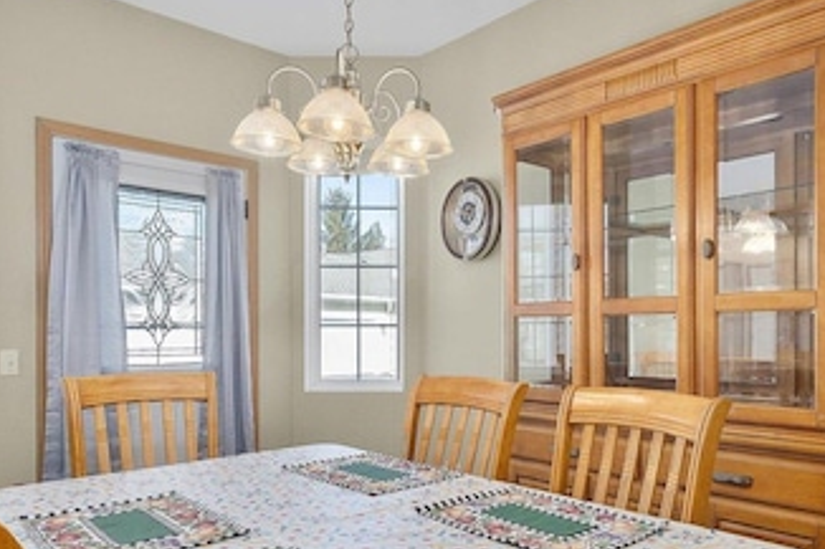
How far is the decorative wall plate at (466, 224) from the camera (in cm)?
332.6
